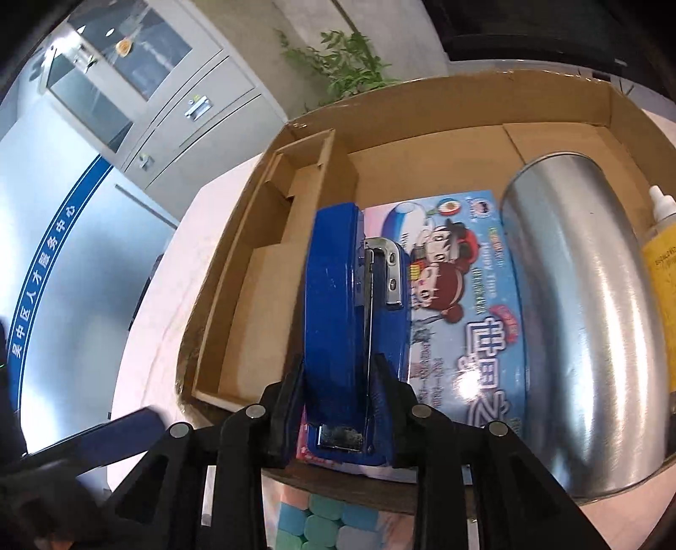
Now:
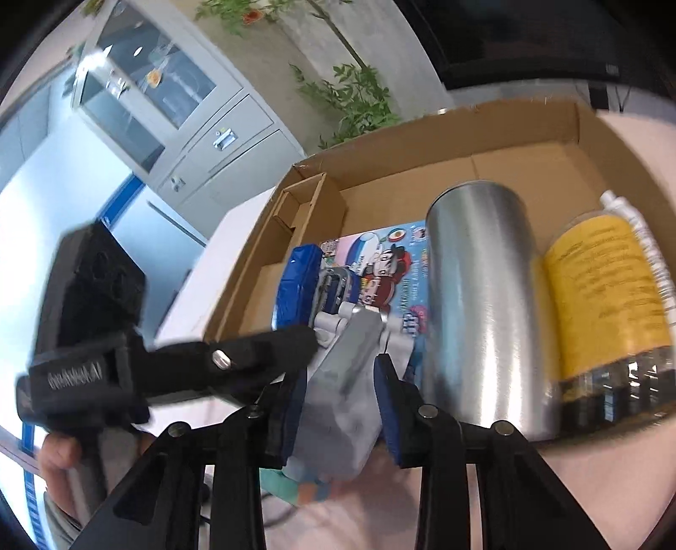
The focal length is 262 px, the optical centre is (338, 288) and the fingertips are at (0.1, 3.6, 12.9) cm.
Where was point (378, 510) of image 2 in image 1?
out of view
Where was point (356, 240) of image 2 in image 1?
[390, 213]
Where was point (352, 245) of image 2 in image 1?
[386, 218]
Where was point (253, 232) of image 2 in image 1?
[240, 202]
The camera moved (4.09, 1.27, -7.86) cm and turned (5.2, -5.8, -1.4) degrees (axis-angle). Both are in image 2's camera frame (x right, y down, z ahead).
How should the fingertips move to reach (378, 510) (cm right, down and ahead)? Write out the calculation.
Match in image 1: out of view, so can't triangulate
Estimated depth ≈ 15.5 cm
Right of the camera ≈ 3.2 cm
Down from the camera ≈ 18.2 cm
Offset = (right, down, depth) - fingertips = (3.2, 18.2, 15.5) - (0.1, 3.6, 12.9) = (3.1, 14.6, 2.6) cm
If I closed now, would that point be between the fingertips? no
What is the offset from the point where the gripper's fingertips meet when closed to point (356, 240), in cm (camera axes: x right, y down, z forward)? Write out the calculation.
Match in image 1: (390, 213)
Lens distortion: small
With the camera's turn undone = (390, 213) rotated by (-5.2, 5.8, 1.4) degrees = (418, 238)
Disparity in x = 418 - 356 = 62 px
Pixels from centre = 418 - 338 = 80 px
Depth = (focal length × move right - pixels from centre × move ahead) / disparity = (262 × 4.09 - 80 × (-7.86)) / 62 = (1071.58 - (-628.8)) / 62 = 1700.38 / 62 = 27.4 cm
Right of the camera = (x - centre x) × depth / focal length = (356 - 338) × 27.4 / 262 = 1.9 cm
Down from the camera = (y - centre y) × depth / focal length = (240 - 288) × 27.4 / 262 = -5.0 cm
Offset = (right, down, depth) - fingertips = (1.9, -5.0, 27.4) - (0.1, 3.6, 12.9) = (1.8, -8.6, 14.5) cm
If I closed now, would that point be between the fingertips? no
